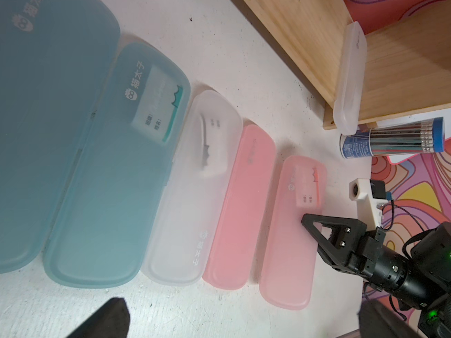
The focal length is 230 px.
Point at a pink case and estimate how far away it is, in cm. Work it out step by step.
Location: (242, 211)
Opposite edges: (222, 288), (265, 132)
Size in the image = sqrt((265 - 222)^2 + (288 - 132)^2) = 162 px
Actual size ≈ 21.6 cm
Distance from the camera = focal length * actual size / size in the image = 230 * 21.6 / 162 = 30.7 cm
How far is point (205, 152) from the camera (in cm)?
28.1
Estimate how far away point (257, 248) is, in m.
0.363
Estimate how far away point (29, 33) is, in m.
0.166
